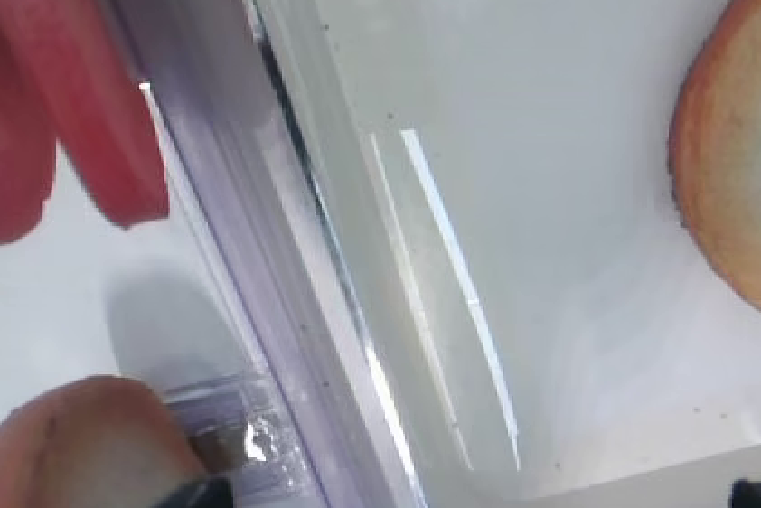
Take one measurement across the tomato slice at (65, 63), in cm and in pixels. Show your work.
True span: about 1.1 cm
Endpoints: (33, 79), (113, 41)
Span in pixels = sqrt((113 - 33)^2 + (79 - 41)^2) = 89 px
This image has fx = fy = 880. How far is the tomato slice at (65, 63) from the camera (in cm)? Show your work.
Depth = focal length * true span / span in pixels = 880 * 1.1 / 89 = 10.9 cm
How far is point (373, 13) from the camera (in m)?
0.187
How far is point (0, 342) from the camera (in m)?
0.215
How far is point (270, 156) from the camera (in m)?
0.200
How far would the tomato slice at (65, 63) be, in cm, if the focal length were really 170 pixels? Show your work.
Depth = focal length * true span / span in pixels = 170 * 1.1 / 89 = 2.1 cm
